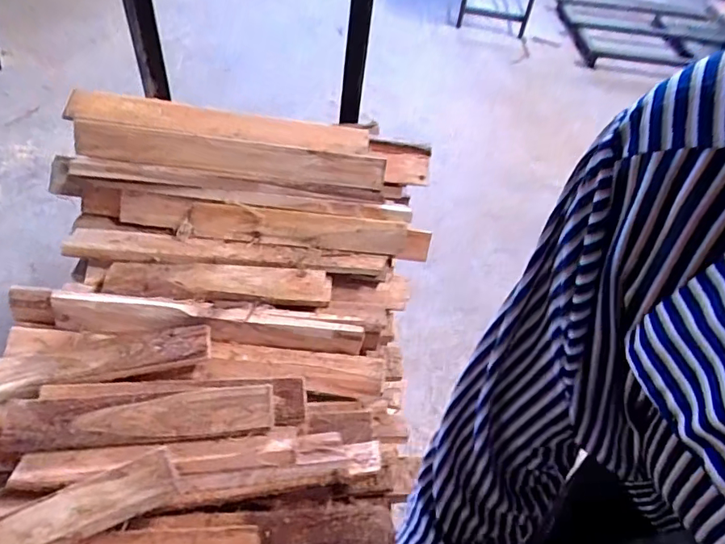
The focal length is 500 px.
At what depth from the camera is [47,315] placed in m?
0.68

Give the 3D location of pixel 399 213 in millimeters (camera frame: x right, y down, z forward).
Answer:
(61, -98, 829)

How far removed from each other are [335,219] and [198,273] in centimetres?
22.9

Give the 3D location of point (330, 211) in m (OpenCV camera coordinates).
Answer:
(-0.052, -0.098, 0.808)

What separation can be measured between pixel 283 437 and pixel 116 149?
0.53 meters

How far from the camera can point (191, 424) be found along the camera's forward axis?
578 millimetres

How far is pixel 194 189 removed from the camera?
0.79m

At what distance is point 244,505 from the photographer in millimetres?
582

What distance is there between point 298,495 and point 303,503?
0.01 meters

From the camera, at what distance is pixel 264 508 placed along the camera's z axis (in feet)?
1.93

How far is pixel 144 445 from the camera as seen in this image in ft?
1.88

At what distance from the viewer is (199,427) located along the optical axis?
1.895 feet

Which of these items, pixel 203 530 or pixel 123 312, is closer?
pixel 203 530

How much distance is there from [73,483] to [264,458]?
0.659ft

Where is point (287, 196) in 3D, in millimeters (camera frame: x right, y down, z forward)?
(-122, -122, 804)

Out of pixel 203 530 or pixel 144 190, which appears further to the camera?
pixel 144 190

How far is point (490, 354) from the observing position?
33.9cm

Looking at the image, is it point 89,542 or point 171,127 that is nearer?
point 89,542

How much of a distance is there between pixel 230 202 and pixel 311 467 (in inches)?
16.90

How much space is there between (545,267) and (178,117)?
2.363ft

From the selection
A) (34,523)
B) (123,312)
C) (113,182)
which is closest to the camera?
(34,523)

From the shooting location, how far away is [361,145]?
86.1 centimetres

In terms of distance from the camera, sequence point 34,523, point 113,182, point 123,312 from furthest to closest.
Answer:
point 113,182 > point 123,312 > point 34,523
